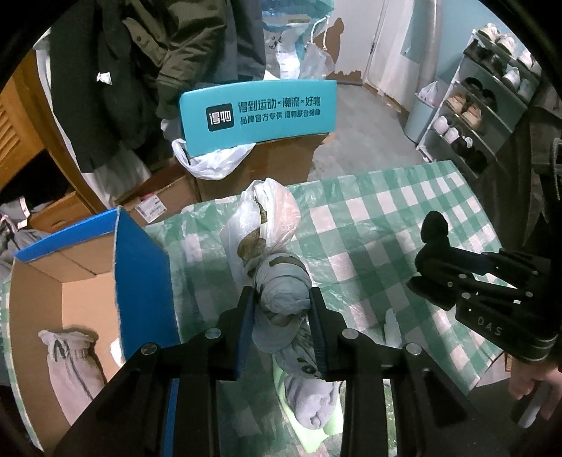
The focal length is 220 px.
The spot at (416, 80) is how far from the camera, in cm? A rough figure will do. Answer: 98 centimetres
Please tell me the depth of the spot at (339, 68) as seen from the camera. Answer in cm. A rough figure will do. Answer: 124 centimetres
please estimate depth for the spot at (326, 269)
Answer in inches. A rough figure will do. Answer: 10 inches
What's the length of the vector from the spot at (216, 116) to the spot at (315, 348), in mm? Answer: 409 millimetres
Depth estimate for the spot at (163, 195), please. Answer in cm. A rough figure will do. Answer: 55 centimetres
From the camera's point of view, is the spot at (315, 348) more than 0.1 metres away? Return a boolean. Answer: false
